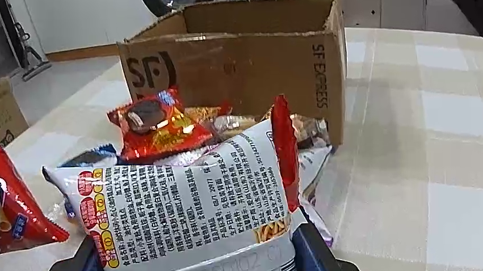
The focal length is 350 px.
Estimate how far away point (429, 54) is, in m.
0.42
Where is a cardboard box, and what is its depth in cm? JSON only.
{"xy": [246, 51], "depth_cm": 26.6}
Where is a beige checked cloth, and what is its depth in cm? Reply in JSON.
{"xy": [460, 192], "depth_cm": 22.1}
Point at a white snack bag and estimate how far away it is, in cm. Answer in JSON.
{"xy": [195, 248], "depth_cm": 10.1}
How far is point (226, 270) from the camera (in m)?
0.10
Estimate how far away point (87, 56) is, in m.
2.67
